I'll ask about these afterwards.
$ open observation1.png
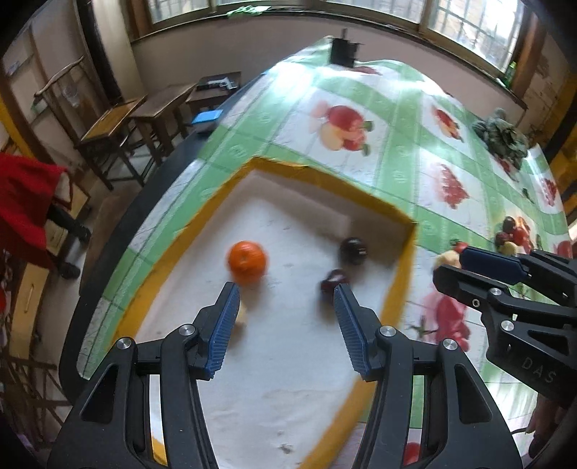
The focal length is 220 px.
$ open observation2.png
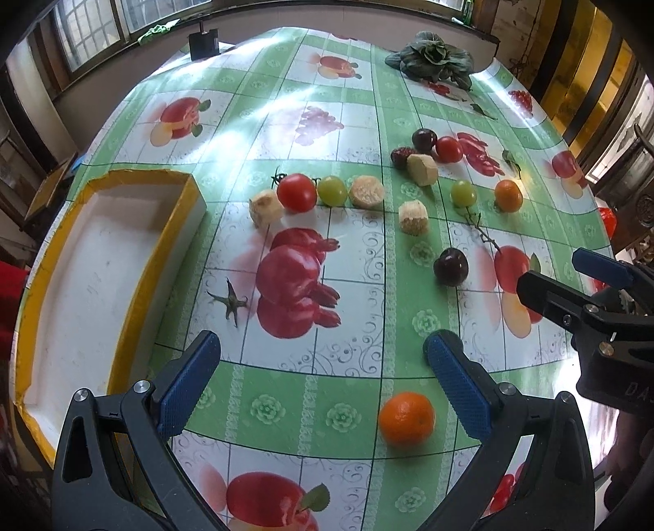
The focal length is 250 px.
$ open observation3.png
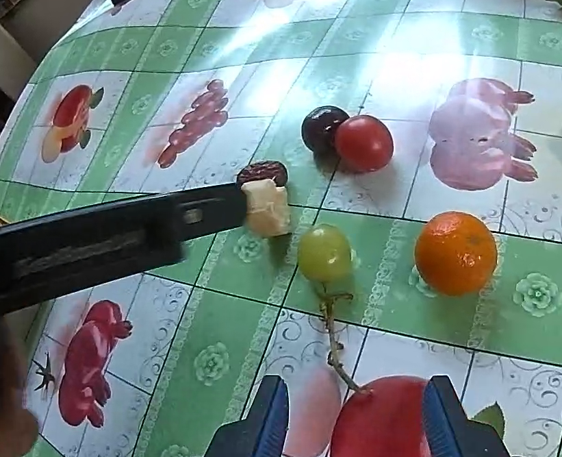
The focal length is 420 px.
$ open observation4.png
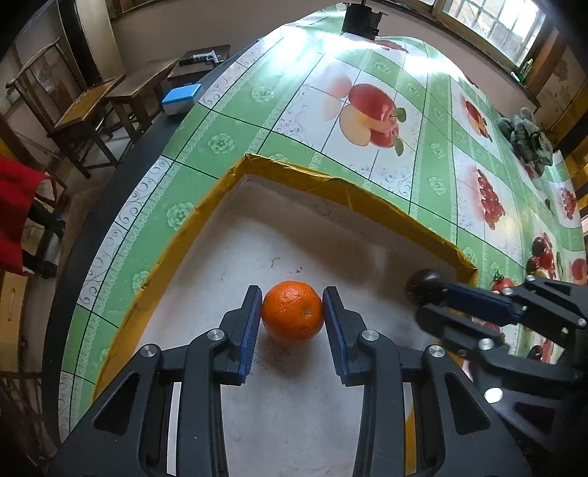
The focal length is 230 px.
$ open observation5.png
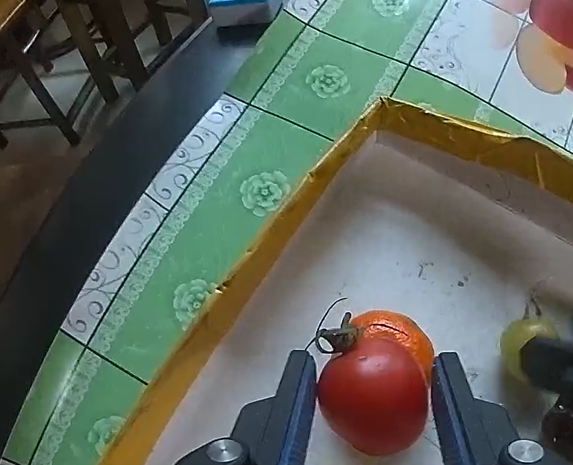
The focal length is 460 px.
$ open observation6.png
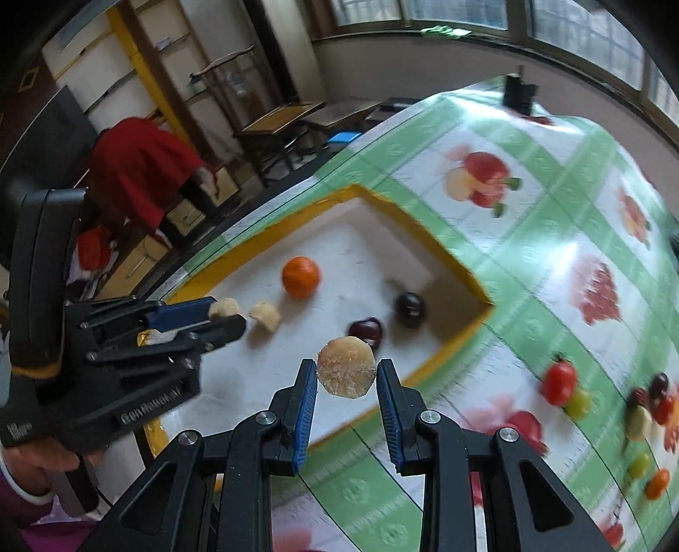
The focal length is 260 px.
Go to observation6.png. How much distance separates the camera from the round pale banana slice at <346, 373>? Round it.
It's 12 centimeters away.

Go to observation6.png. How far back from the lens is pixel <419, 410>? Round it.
It's 8 centimeters away.

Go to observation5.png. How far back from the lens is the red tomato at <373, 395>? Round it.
It's about 11 centimeters away.

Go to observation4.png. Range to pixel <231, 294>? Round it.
Roughly 14 centimeters from the viewpoint.

